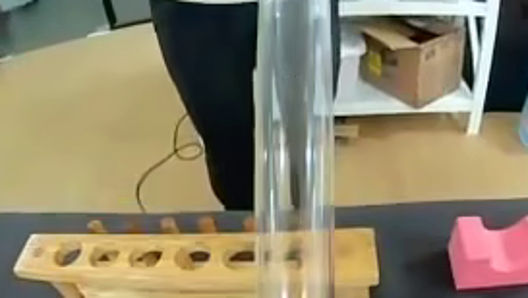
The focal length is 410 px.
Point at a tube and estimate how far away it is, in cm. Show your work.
Position in the image: (293, 12)
Opposite edges: (260, 275), (332, 275)
Size in the image = 332 - 260 = 72 px
Actual size ≈ 1.9 cm
Distance = focal length · actual size / size in the image = 410 · 1.9 / 72 = 10.8 cm
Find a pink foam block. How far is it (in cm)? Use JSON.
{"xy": [517, 254], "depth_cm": 28.2}
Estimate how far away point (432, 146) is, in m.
1.597
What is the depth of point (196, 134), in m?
1.815
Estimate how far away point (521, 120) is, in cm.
158.6
